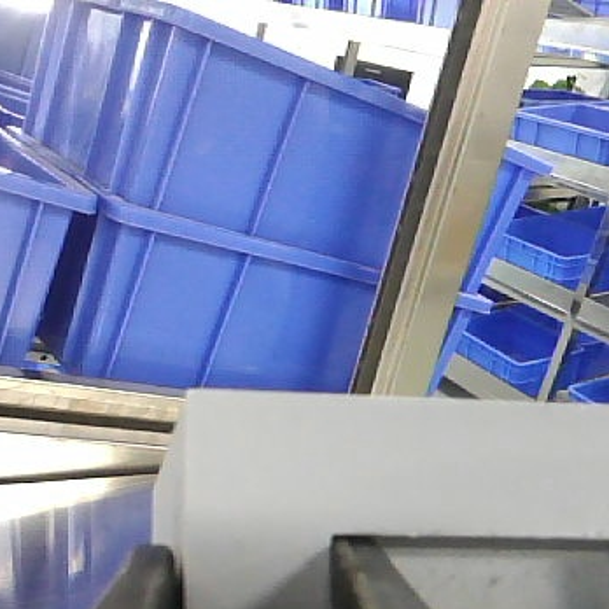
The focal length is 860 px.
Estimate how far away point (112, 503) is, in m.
0.670
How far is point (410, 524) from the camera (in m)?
0.123
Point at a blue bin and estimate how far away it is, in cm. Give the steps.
Pixel: (181, 114)
Edges: (194, 219), (248, 36)
Apparent size = √((248 - 194)² + (219 - 36)²) = 191 px
Real size ≈ 15.7 cm
Depth = focal length · real size / apparent size = 860 · 15.7 / 191 = 70.7 cm
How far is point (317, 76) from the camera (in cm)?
75.0
